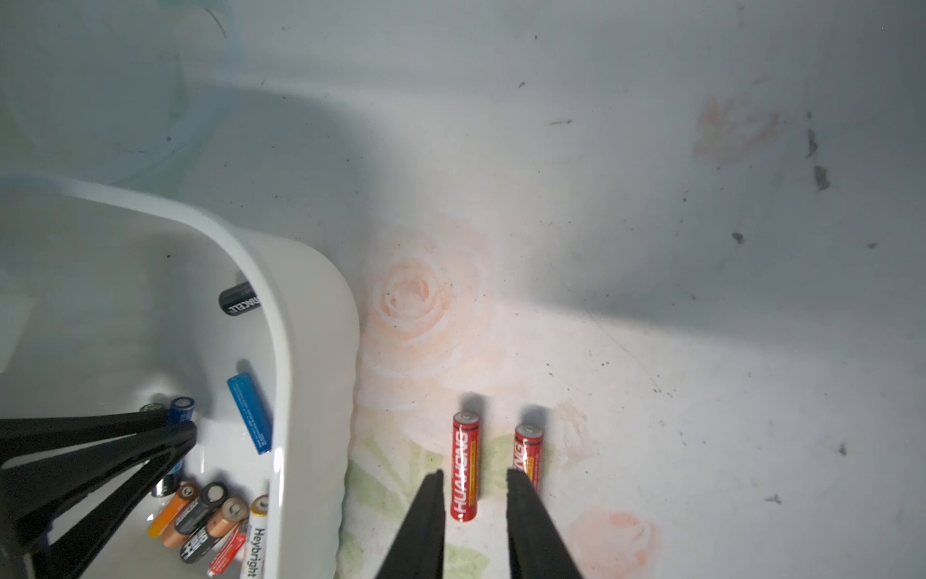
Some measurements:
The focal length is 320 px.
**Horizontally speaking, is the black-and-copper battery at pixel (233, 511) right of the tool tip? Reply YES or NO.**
NO

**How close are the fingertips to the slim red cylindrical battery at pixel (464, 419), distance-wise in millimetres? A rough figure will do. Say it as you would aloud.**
sixty-three millimetres

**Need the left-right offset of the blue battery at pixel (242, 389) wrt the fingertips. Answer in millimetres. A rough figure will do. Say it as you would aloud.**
one hundred twenty-five millimetres left

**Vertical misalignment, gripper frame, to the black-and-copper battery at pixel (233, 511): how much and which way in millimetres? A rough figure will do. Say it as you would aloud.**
one hundred eight millimetres down

